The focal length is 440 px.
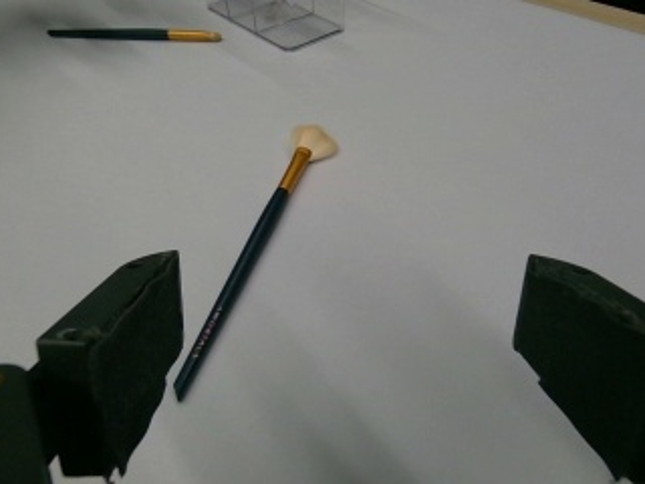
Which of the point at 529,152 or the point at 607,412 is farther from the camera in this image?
the point at 529,152

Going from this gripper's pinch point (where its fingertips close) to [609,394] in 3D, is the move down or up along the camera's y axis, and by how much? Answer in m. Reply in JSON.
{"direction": "down", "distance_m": 0.018}

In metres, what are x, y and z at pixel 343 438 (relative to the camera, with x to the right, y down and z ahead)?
(0.007, 0.065, 0.144)

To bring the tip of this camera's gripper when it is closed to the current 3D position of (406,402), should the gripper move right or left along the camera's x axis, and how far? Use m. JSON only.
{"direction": "right", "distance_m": 0.024}

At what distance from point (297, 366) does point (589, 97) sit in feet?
0.812

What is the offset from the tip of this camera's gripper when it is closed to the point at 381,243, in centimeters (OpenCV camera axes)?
(2.2, -0.6, 8.7)

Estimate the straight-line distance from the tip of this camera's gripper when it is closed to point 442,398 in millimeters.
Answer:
71

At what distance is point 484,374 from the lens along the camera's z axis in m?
0.157

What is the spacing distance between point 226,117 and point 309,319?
0.155 m

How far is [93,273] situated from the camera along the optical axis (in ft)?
0.633

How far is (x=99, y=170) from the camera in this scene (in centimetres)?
24.1

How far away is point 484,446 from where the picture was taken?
5.55 inches

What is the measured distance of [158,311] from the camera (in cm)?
8.2

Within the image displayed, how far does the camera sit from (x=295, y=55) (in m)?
0.325

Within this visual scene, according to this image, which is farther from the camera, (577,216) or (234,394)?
(577,216)

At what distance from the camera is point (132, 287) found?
0.256ft

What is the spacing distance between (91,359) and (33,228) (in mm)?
189

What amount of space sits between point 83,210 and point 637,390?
0.232 m

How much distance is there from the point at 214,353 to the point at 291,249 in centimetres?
5.8

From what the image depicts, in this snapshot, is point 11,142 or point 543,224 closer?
point 543,224

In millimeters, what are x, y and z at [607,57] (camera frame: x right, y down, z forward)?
(198, -128, 310)

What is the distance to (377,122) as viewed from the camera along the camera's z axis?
0.867ft

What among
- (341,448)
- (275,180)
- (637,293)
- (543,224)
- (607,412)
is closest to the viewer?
(607,412)

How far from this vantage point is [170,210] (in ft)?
0.716

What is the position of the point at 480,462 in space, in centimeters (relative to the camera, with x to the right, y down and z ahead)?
(4.9, 6.9, 13.8)

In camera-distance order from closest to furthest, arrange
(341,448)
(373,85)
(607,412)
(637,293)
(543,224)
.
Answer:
(607,412)
(341,448)
(637,293)
(543,224)
(373,85)

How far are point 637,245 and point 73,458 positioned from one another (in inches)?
8.65
